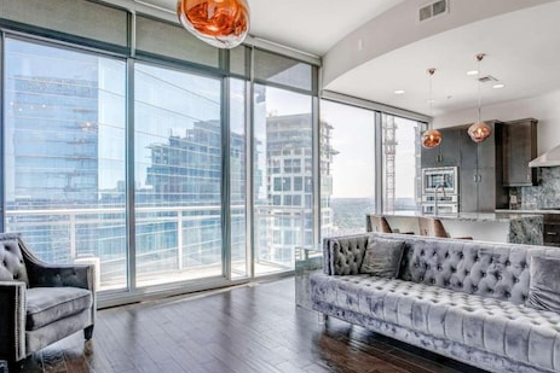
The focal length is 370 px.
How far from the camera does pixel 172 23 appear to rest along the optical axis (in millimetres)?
4591

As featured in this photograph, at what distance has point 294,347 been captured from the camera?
289cm

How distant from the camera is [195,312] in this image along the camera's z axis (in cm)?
382

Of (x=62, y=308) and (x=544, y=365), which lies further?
(x=62, y=308)

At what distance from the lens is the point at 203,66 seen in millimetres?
4822

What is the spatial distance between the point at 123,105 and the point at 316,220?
3.11m

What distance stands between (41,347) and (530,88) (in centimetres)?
713

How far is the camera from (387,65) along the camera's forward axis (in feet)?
15.9

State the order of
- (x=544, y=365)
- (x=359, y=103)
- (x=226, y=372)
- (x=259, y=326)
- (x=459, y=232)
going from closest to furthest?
(x=544, y=365) → (x=226, y=372) → (x=259, y=326) → (x=459, y=232) → (x=359, y=103)

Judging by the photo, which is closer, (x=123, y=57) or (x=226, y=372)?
(x=226, y=372)

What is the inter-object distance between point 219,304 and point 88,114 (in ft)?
8.19

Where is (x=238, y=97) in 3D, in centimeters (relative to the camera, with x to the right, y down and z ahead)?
(-55, -121, 516)

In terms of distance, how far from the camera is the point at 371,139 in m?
6.92

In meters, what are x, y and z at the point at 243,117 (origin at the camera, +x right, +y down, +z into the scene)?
(-0.48, -0.94, 5.18)

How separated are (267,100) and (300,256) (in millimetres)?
2551

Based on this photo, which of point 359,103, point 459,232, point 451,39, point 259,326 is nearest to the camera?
point 259,326

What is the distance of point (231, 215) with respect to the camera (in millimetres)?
5020

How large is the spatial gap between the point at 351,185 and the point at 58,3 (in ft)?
15.5

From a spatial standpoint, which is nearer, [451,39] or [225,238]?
[451,39]

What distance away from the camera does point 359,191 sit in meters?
6.68

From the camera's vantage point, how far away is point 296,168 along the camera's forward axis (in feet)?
18.6

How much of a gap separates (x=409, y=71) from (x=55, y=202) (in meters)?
4.56

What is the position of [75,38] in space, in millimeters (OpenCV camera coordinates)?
(-2083, -1516, 3999)
